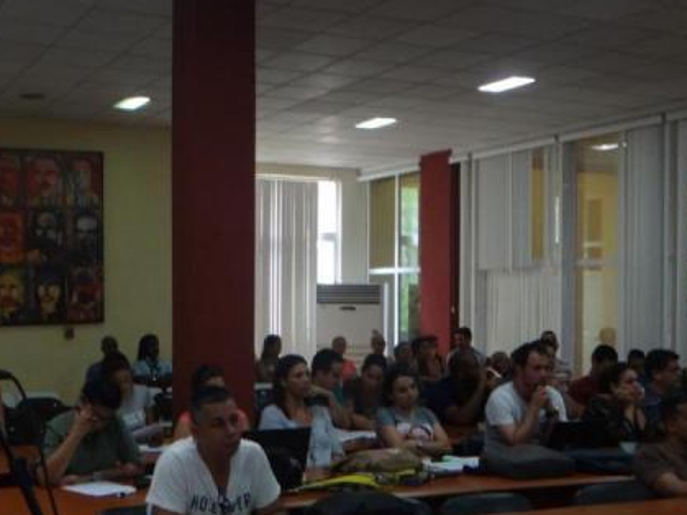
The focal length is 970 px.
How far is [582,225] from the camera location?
11.7 metres

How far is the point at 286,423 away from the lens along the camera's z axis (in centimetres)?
535

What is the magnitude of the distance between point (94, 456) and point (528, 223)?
8237 mm

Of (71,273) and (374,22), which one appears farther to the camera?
(71,273)

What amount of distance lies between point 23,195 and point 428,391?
484 cm

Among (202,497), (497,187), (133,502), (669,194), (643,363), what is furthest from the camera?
(497,187)

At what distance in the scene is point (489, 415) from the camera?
19.3ft

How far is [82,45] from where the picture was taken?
7167 mm

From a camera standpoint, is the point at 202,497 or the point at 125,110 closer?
the point at 202,497

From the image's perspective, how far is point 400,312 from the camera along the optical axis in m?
14.2

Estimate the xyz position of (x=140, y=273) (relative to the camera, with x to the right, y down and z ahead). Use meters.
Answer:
(-2.23, 0.17, 10.48)

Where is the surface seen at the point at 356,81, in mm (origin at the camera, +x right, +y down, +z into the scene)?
(104, -1545, 8632)

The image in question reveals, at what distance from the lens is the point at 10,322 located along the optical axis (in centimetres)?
973

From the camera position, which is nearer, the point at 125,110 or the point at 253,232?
the point at 253,232

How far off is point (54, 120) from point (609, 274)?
6419 millimetres

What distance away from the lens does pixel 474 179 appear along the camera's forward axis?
506 inches

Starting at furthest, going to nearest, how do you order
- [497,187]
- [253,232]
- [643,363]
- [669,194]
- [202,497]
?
[497,187] → [669,194] → [643,363] → [253,232] → [202,497]

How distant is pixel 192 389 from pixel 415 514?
238cm

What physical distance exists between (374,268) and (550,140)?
12.5 feet

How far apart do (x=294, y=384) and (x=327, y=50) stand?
3.13 meters

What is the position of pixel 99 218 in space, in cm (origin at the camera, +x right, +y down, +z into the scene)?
(-262, -42, 1023)

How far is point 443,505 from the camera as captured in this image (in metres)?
4.39

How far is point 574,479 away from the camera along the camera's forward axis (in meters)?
5.20
